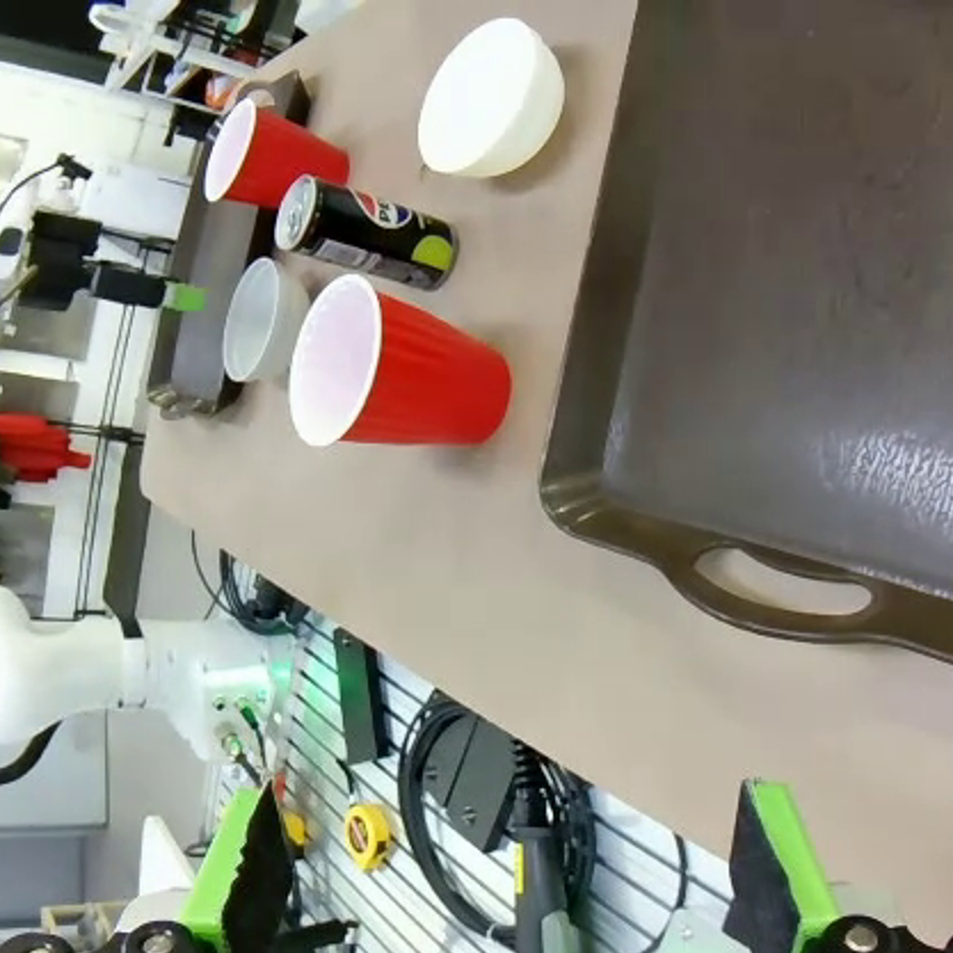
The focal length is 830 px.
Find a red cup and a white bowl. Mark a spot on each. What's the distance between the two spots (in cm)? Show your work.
Red cup: pixel (382, 371), depth ≈ 42.1 cm
White bowl: pixel (494, 101), depth ≈ 44.9 cm
Offset in the image plane ≈ 19.0 cm
Depth offset = 44.9 - 42.1 = 2.8 cm
Distance = sqrt(offset in the image plane^2 + depth offset^2) = sqrt(19.0^2 + 2.8^2) = 19.2 cm
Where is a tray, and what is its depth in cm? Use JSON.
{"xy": [869, 332], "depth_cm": 31.5}
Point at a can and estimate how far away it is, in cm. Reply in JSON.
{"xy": [341, 227], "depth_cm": 49.4}
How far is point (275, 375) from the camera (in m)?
0.72
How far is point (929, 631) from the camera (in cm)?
27.5
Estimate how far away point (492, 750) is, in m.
0.68
